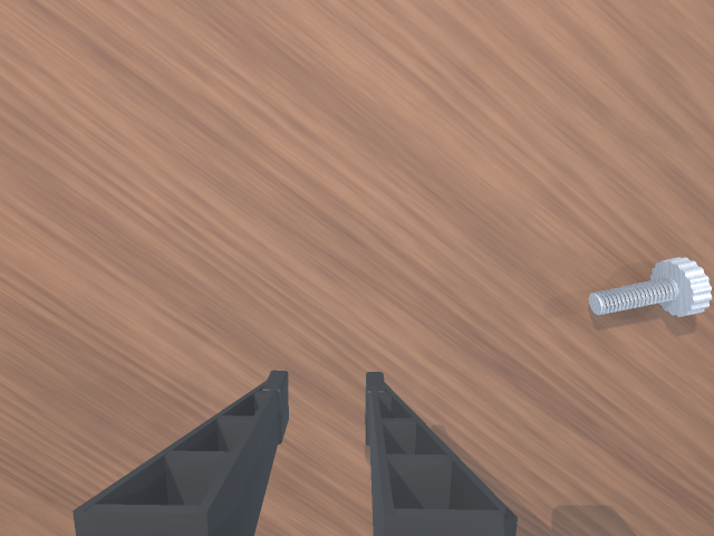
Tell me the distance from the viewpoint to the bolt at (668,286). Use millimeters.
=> 198 mm.
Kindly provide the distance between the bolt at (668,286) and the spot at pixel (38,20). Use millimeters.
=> 332 mm.
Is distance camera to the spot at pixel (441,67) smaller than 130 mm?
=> No.
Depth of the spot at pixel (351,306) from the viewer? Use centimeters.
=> 22.0 cm.
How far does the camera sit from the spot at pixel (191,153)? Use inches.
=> 8.1 in.
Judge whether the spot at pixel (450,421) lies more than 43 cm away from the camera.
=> No.
